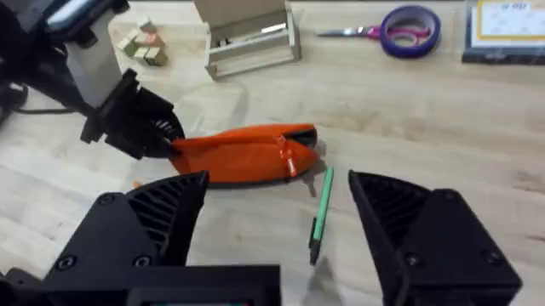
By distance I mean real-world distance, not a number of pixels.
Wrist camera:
Say how far the point at (x=389, y=90) is from the point at (x=243, y=39). Answer in a sentence.

The direct distance between the point at (x=389, y=90) and the point at (x=243, y=39) works out to 329 mm.

In the actual world, the point at (x=324, y=285) is how far from the point at (x=516, y=53)? Answer in a sentence.

A straight line from the point at (x=324, y=285) to the point at (x=516, y=53) would be 435 mm long.

How far away from the viewer does the point at (x=95, y=82) sit? Answer in a sentence.

The camera depth at the point at (x=95, y=82) is 365 mm.

What distance is the point at (x=295, y=217) from the camera at? Answer in a sentence.

The point at (x=295, y=217) is at a depth of 455 mm.

What's the camera's distance to the point at (x=324, y=285)? Answer in a sentence.

The distance from the camera to the point at (x=324, y=285) is 400 mm.

How far back from the lens is the point at (x=108, y=234)? Answer in a sentence.

The estimated depth of the point at (x=108, y=234) from the camera is 122 mm.

